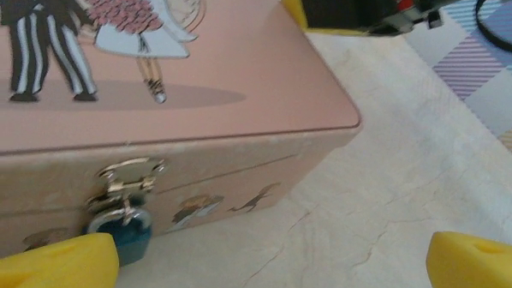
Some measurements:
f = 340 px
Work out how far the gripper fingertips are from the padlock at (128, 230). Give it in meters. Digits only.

0.061

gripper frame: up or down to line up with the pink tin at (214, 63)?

up

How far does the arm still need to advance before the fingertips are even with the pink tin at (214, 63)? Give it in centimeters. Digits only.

7.2

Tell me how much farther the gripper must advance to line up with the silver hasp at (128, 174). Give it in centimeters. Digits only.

2.2

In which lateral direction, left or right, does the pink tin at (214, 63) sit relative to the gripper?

left

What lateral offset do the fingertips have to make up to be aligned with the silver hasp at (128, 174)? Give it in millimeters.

left: 46

